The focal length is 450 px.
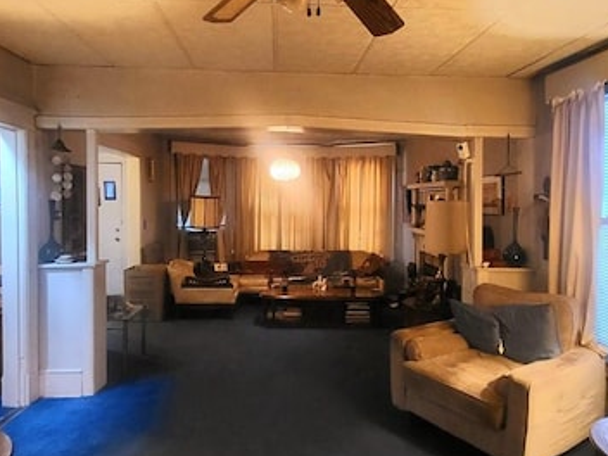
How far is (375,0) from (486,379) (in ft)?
7.02

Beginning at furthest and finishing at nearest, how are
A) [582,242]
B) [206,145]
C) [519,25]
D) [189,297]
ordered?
[206,145] > [189,297] > [582,242] > [519,25]

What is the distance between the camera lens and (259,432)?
2916 mm

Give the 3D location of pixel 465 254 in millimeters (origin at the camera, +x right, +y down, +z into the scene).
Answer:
(1384, 223, 3901)

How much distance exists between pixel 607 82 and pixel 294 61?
6.58 feet

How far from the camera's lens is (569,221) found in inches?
121

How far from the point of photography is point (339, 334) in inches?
201

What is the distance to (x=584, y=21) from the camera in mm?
2457

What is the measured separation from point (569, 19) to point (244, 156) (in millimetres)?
5475

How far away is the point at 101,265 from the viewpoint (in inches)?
138

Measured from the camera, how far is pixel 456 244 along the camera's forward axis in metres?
3.79

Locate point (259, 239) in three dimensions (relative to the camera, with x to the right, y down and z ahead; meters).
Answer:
(-0.72, 0.17, 7.42)

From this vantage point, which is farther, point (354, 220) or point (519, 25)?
point (354, 220)

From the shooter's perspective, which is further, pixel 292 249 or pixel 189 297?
pixel 292 249

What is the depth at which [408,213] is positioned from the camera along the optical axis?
6.54 metres

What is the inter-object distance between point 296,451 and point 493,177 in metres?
2.95

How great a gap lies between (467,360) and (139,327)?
381cm

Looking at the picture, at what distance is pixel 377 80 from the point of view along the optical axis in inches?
138

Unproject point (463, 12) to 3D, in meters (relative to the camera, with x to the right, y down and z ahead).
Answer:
(0.84, -1.13, 2.34)

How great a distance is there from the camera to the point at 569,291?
306 cm

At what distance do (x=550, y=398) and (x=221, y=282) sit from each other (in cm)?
411

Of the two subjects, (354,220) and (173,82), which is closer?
(173,82)

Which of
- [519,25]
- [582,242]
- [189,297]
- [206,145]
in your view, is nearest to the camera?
[519,25]
